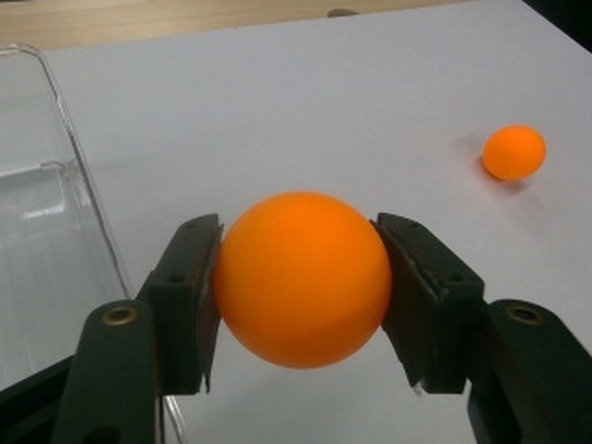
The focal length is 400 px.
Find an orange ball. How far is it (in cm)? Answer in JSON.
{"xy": [304, 278], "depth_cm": 7.1}
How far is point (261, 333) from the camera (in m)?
0.077
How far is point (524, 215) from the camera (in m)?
0.291
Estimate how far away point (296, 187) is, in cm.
26.5
